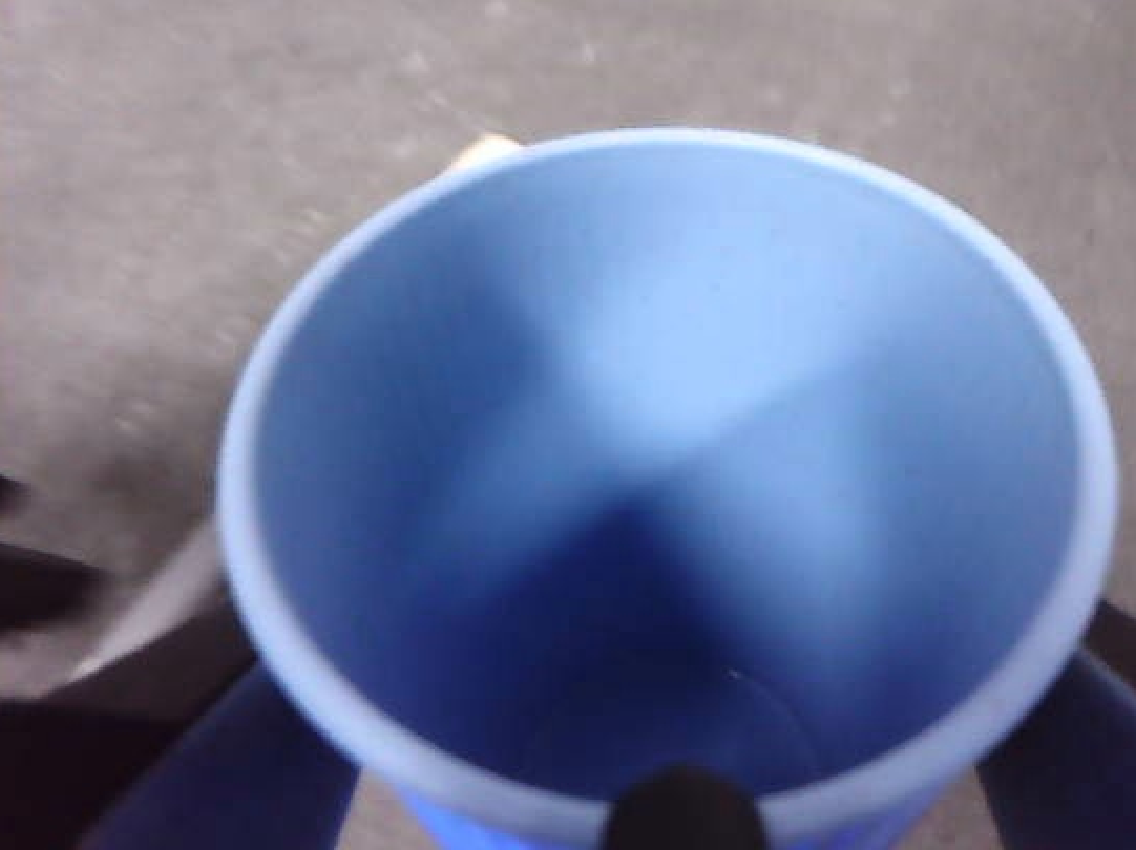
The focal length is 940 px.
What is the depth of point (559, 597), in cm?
14.5
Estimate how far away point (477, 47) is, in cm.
56.0
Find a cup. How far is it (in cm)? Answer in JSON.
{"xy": [675, 454], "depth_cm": 13.6}
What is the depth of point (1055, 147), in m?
0.469
